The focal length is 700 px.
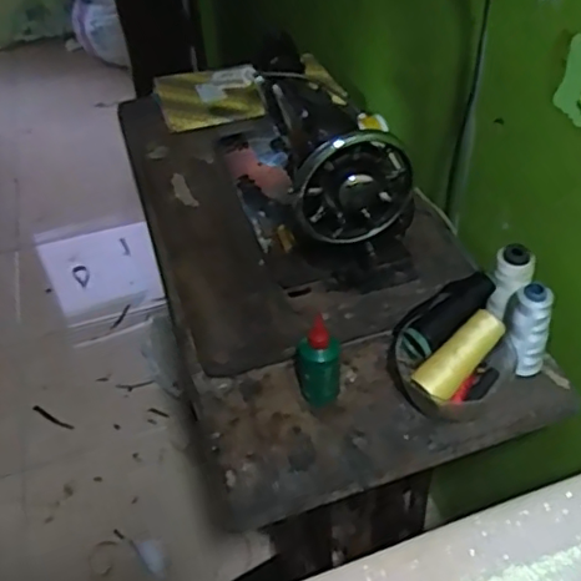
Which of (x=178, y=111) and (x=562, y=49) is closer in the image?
(x=562, y=49)

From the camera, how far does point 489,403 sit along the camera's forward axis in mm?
724

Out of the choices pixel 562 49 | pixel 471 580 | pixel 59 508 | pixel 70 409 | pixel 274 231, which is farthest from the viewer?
pixel 70 409

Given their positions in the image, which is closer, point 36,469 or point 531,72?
point 531,72

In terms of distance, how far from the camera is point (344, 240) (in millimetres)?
780

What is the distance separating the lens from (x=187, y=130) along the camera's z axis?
1150mm

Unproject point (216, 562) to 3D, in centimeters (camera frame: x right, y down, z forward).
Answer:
(-14.1, 52.1, 139.4)

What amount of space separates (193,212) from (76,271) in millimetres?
1177

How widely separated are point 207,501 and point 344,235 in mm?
887

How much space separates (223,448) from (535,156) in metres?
0.475

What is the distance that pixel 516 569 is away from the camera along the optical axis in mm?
606

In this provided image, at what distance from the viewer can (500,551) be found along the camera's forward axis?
615 millimetres

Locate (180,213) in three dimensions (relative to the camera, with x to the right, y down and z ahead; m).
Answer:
(-0.155, -0.109, 0.987)

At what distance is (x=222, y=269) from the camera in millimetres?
862

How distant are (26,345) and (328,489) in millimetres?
1352

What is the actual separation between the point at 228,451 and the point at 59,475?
3.199ft

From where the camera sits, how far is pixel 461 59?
2.870 ft

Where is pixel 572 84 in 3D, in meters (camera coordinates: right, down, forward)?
(0.283, -0.207, 0.673)

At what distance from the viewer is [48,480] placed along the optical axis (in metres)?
1.550

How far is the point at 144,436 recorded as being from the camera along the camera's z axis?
5.312 feet

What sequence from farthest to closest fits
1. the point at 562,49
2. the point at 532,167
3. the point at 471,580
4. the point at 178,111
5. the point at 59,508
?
the point at 59,508
the point at 178,111
the point at 532,167
the point at 562,49
the point at 471,580

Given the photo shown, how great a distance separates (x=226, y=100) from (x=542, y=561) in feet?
2.837

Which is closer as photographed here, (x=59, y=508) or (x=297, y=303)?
(x=297, y=303)
